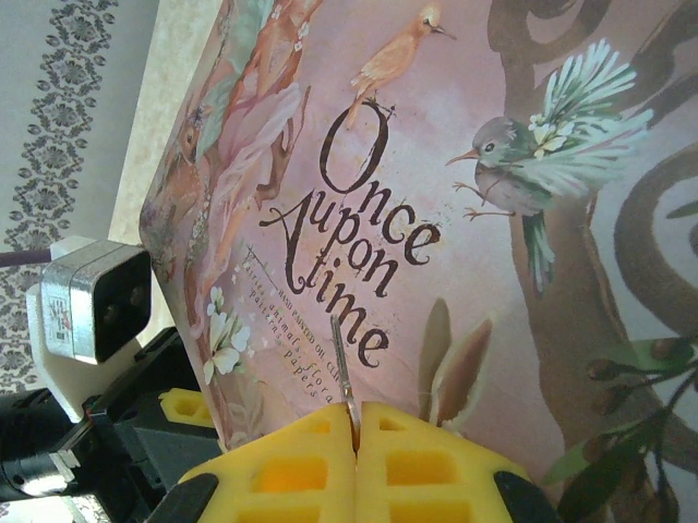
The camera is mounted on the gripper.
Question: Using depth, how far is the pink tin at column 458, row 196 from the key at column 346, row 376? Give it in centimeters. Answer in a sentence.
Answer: The pink tin at column 458, row 196 and the key at column 346, row 376 sit about 5.3 cm from each other.

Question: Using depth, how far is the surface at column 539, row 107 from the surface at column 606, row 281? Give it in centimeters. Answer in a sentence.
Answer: The surface at column 539, row 107 and the surface at column 606, row 281 sit about 3.6 cm from each other.

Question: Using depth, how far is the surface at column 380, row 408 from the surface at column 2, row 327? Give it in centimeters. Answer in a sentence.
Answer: The surface at column 380, row 408 and the surface at column 2, row 327 sit about 71.1 cm from each other.

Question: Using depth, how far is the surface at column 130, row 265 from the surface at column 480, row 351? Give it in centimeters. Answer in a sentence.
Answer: The surface at column 130, row 265 and the surface at column 480, row 351 sit about 15.9 cm from each other.

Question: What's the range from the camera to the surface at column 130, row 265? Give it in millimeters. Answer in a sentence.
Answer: The distance from the camera to the surface at column 130, row 265 is 186 mm.

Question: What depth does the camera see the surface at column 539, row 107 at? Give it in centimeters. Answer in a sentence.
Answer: From the lens, the surface at column 539, row 107 is about 8.3 cm away.

